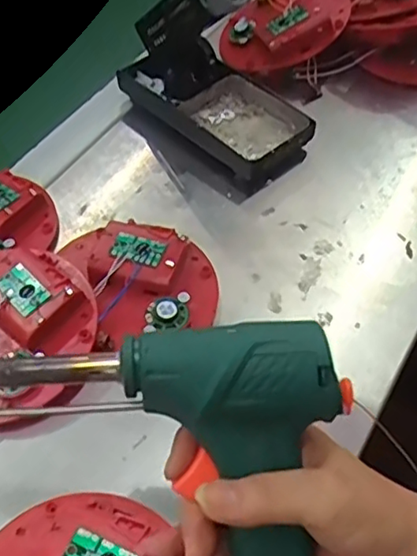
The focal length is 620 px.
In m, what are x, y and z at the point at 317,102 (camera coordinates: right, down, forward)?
(0.101, -0.163, 0.587)

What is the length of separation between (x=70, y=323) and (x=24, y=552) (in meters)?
0.132

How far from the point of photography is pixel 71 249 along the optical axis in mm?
450

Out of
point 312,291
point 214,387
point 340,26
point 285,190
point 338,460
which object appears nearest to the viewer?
point 214,387

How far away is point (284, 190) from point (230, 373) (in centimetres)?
27.7

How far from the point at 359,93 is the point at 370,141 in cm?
8.2

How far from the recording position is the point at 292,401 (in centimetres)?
25.1

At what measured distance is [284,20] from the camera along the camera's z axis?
59.0 centimetres

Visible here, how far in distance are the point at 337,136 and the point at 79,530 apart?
0.396m

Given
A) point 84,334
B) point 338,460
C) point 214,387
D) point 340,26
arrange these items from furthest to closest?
point 340,26, point 84,334, point 338,460, point 214,387

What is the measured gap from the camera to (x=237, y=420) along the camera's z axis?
0.253 m

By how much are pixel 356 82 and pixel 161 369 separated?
17.89 inches

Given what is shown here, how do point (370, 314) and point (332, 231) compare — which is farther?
point (332, 231)

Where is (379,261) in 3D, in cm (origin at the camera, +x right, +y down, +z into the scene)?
(12.3, -1.2, 45.1)

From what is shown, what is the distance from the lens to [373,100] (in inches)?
24.02

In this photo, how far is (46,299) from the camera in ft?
1.258

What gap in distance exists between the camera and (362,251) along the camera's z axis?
460 millimetres

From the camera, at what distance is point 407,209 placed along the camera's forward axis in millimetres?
488

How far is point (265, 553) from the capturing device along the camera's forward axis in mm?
270

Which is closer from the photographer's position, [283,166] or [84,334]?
[84,334]

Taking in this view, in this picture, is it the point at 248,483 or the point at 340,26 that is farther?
the point at 340,26

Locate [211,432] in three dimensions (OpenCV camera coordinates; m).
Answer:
(0.001, 0.064, 0.257)

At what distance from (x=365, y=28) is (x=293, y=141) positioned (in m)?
0.165
